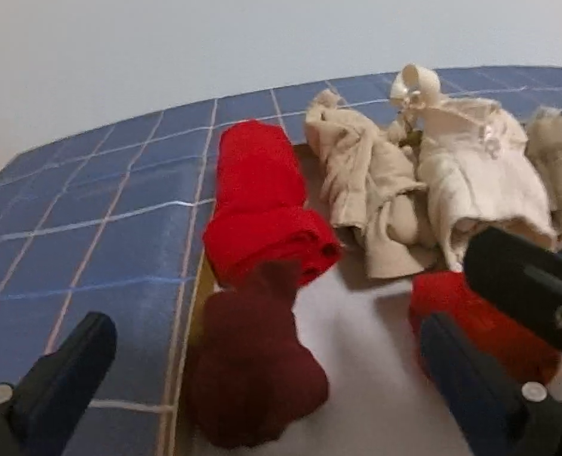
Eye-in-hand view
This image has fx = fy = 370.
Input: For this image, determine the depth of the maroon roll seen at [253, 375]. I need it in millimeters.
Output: From the viewpoint of this photo, the maroon roll seen at [253, 375] is 126 millimeters away.
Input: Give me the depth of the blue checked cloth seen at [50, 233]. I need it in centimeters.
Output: The blue checked cloth seen at [50, 233] has a depth from the camera of 31.0 centimeters.
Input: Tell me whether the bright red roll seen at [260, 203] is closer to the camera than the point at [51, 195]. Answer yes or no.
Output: yes
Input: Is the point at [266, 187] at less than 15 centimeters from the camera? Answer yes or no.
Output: no
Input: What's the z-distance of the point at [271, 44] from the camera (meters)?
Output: Seen from the camera, the point at [271, 44] lies at a depth of 0.490 meters.
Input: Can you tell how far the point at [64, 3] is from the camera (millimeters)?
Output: From where the picture was taken, the point at [64, 3] is about 391 millimeters away.
